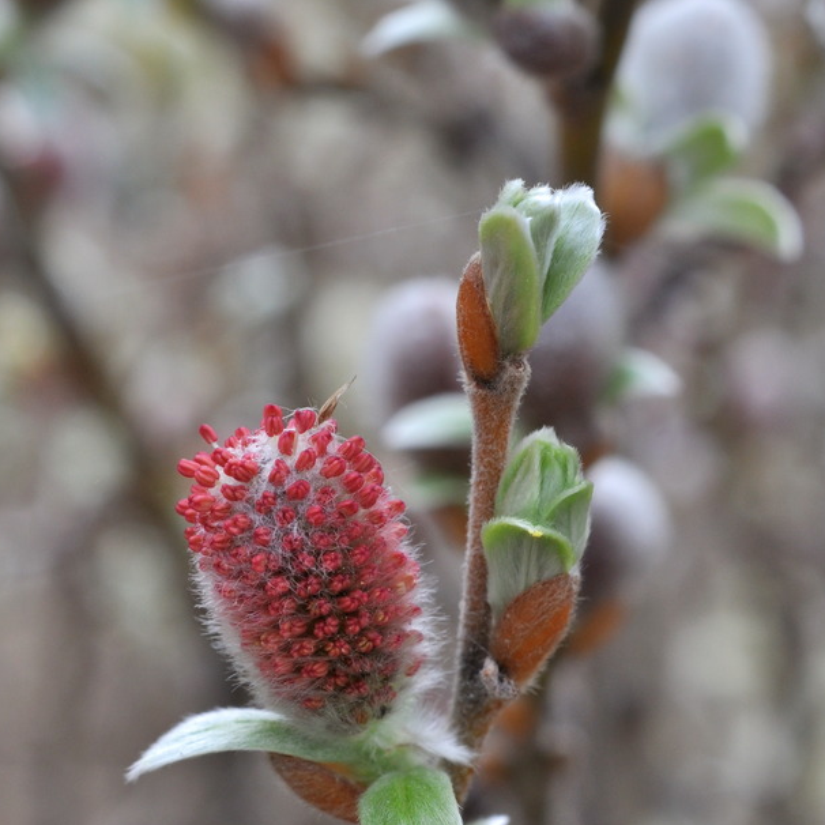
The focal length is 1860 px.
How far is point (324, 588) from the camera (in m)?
0.104
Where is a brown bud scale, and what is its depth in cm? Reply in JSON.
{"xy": [477, 326], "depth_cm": 9.5}
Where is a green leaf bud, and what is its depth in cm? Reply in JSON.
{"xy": [535, 519], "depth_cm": 9.7}
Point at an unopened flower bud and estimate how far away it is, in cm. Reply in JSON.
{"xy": [306, 568], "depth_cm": 10.3}
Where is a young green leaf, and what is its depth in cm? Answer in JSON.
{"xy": [245, 739], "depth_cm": 10.1}
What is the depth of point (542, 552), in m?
0.096
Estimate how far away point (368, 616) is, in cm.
10.5
